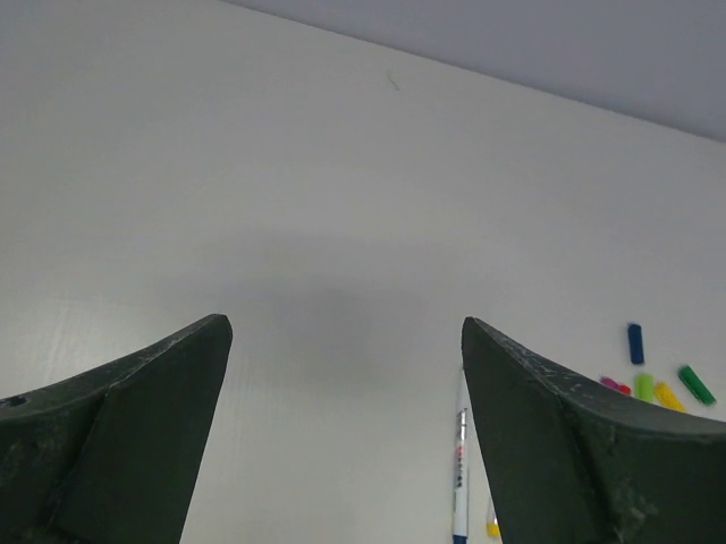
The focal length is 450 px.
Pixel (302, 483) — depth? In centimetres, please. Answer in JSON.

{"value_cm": 29.7}

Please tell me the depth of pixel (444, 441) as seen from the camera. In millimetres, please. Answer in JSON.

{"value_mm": 340}

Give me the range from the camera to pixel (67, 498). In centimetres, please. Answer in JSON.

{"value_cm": 7.1}

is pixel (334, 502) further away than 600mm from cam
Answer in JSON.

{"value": false}

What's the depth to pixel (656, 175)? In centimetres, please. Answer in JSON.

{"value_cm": 60.2}

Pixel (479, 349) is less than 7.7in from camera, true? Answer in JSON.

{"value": true}

